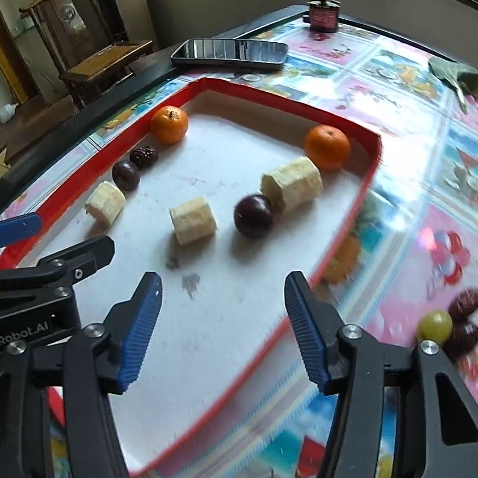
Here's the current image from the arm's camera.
Camera distance of the dark plum? Answer in cm. -> 17.5
How wide is the dark plum from the gripper's point of view? Answer in cm. -> 2.5
Estimate the distance from the camera to the red-rimmed tray. Answer in cm. -> 17.9
